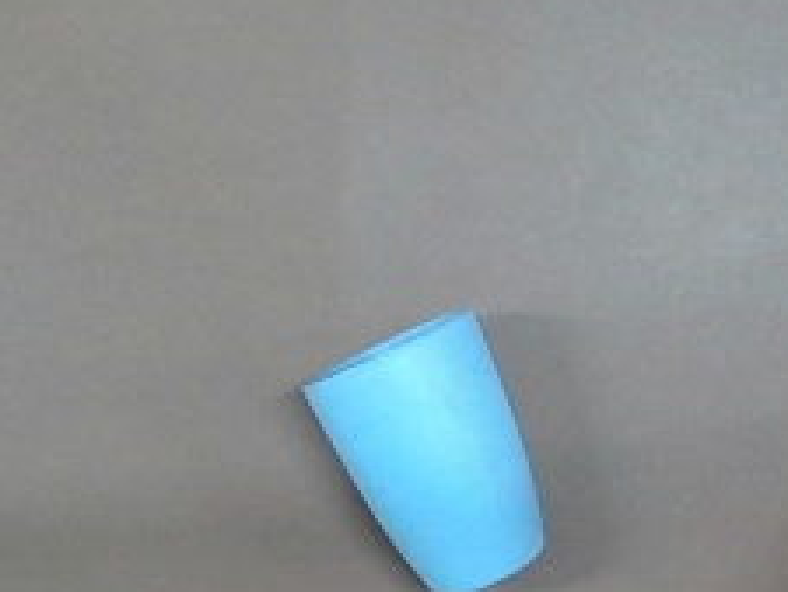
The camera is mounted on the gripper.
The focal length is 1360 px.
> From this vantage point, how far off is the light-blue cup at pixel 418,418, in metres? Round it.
0.54 metres.
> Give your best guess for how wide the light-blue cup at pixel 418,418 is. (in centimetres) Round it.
7 centimetres.
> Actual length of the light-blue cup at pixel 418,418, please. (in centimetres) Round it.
11 centimetres.
